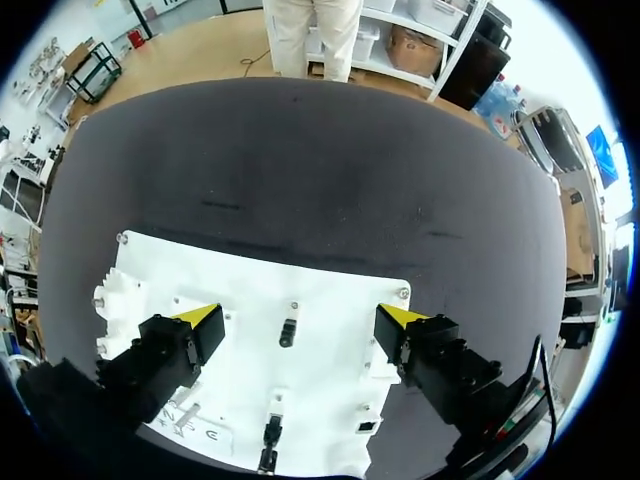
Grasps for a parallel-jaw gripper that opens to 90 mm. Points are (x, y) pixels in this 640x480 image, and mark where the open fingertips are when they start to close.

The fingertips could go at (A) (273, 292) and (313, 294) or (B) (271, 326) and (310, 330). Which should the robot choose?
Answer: B

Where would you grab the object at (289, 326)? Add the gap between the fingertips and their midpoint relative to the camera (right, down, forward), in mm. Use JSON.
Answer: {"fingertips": [[270, 323], [312, 329]], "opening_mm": 31, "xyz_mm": [-12, 68, 144]}

